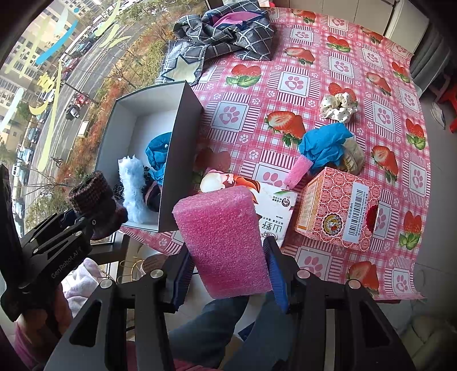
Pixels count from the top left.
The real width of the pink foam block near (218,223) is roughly 4.4 cm.
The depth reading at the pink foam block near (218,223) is 9.8 cm.
